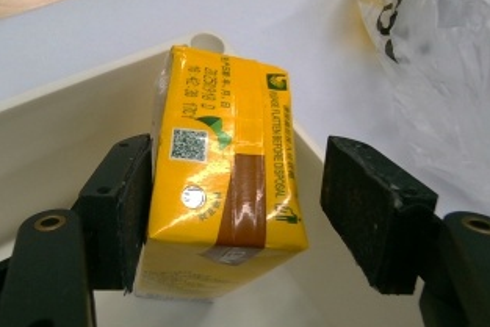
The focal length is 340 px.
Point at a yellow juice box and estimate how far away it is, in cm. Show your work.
Pixel: (226, 163)
Endpoints: (153, 162), (297, 183)
Size in the image = √((297 - 153)² + (183 - 162)²) = 146 px
Physical size ≈ 3.7 cm
Depth = focal length × physical size / size in the image = 340 × 3.7 / 146 = 8.6 cm
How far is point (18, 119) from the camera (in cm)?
12.4
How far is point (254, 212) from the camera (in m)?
0.09
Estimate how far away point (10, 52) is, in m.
0.23
